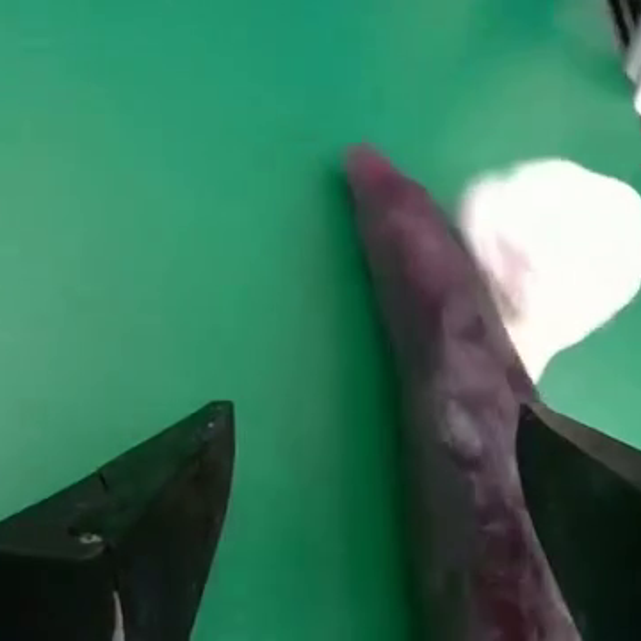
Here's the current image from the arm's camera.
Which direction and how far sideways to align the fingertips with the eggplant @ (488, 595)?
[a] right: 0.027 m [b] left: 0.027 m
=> a
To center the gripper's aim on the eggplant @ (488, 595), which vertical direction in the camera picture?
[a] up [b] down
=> b
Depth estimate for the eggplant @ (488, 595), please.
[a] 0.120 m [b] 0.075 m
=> a
